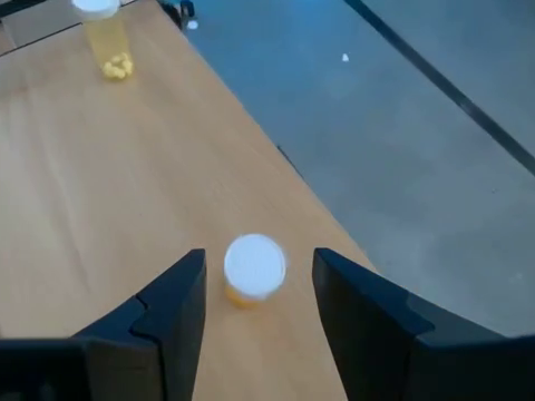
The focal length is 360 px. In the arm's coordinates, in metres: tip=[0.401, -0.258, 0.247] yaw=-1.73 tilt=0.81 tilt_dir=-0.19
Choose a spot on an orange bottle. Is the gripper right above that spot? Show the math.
Orange bottle: at (253, 273)
Spot straight below the gripper: (254, 290)
Error right in the picture ≈ 0.000 m
Error up in the picture ≈ 0.007 m
Picture right, in the arm's axes = (cos(yaw), sin(yaw)) = (cos(-1.73), sin(-1.73)) = (-0.159, -0.987)
Picture up, in the arm's axes = (-sin(yaw), cos(yaw)) = (0.987, -0.159)
Move = error right · picture right + error up · picture up = 0.000 · (-0.159, -0.987) + 0.007 · (0.987, -0.159) = (0.007, -0.001) m
Goal = tip + move = (0.401, -0.258) + (0.007, -0.001) = (0.408, -0.259) m
Distance to move = √(0.007² + (-0.001)²) = 0.007 m
Lined up (within 0.02 m)? 0.007 < 0.02, so yes
